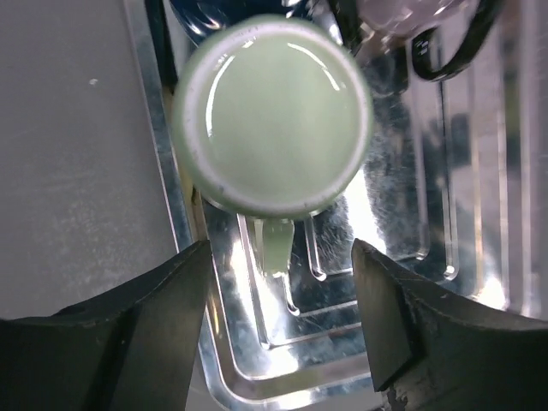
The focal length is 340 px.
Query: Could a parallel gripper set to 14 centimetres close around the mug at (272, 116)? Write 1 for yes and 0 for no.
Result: 1
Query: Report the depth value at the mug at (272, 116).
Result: About 5.0 inches
